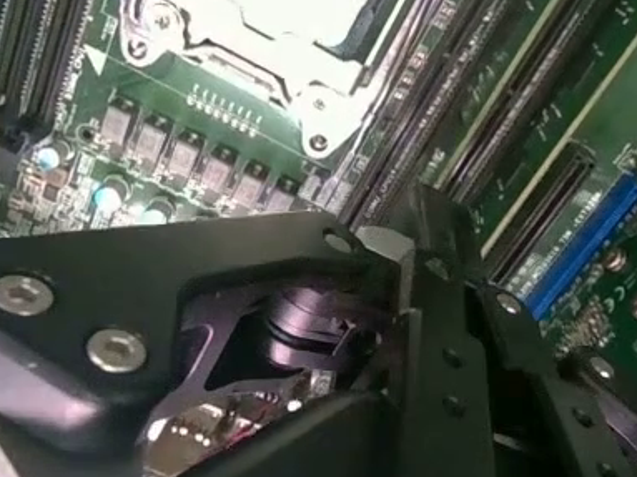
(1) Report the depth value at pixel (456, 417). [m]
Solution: about 0.083 m
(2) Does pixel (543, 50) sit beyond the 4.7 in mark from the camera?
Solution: yes
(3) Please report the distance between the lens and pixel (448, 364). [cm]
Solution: about 9.4 cm
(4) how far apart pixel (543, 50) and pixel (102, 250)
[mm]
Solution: about 133 mm
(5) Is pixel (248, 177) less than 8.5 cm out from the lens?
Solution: no
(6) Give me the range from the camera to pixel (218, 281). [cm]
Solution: about 9.5 cm
